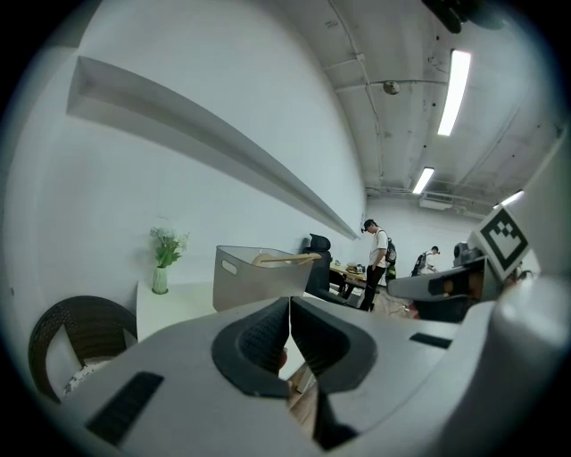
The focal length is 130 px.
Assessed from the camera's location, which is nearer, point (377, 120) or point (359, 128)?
point (377, 120)

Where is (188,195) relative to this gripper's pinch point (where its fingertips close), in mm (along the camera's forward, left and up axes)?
(430, 462, 212)

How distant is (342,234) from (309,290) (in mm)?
2069

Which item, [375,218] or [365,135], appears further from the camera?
[375,218]

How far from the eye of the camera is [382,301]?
2971 millimetres

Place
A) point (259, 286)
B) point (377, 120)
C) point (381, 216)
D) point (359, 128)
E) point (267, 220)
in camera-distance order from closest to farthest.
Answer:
point (259, 286) → point (267, 220) → point (377, 120) → point (359, 128) → point (381, 216)

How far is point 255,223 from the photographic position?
0.899 metres

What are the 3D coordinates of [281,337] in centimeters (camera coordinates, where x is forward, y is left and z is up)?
(8.8, 0.3, -8.5)

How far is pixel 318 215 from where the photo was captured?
172.5 cm

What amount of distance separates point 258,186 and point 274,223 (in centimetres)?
31.4

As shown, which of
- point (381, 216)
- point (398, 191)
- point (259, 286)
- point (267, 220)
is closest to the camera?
point (259, 286)

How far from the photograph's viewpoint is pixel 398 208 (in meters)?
4.170

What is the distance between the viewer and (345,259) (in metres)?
3.619

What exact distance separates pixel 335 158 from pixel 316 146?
1.856 feet

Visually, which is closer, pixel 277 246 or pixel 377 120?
pixel 277 246

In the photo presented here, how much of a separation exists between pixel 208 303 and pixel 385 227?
5.577 meters

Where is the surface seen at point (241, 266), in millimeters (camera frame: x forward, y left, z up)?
(345, 120, -102)

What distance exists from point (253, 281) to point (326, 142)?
1514 mm

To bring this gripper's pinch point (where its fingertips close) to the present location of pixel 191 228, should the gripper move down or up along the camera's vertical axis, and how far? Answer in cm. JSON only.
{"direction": "up", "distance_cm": 5.7}

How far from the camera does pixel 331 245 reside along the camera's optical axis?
235.6cm

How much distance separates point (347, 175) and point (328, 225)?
922mm

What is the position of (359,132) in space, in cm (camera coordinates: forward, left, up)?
(212.6, -144.1, 190.2)

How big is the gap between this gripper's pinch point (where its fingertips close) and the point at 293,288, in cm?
40.8

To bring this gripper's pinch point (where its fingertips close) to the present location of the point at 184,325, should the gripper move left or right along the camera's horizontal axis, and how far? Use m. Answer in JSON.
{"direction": "left", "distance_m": 0.065}

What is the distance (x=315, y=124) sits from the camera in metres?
1.061

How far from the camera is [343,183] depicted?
74.97 inches

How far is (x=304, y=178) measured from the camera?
3.323ft
